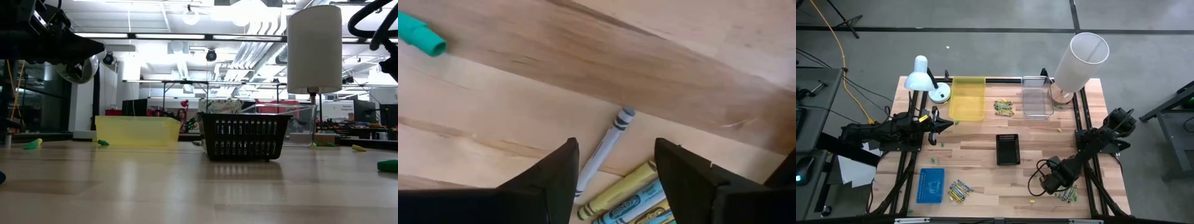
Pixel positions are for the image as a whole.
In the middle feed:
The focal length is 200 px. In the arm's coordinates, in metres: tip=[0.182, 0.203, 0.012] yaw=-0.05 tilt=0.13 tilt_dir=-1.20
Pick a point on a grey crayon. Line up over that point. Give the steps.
Grey crayon: pixel (604, 148)
Going straight down, the gripper lands at: (615, 125)
Offset right in the picture ≈ -0.007 m
Offset up in the picture ≈ -0.017 m
Picture right, in the arm's axes = (cos(yaw), sin(yaw)) = (cos(-0.05), sin(-0.05)) = (0.999, -0.050)
Picture up, in the arm's axes = (-sin(yaw), cos(yaw)) = (0.050, 0.999)
Move = offset right * picture right + offset up * picture up = -0.007 * (0.999, -0.050) + (-0.017) * (0.050, 0.999) = (-0.008, -0.017) m
Goal = tip + move = (0.182, 0.203) + (-0.008, -0.017) = (0.174, 0.186) m
Distance to move = sqrt((-0.008)^2 + (-0.017)^2) = 0.019 m
Lined up before moving (within 0.02 m)? 0.019 < 0.02, so yes
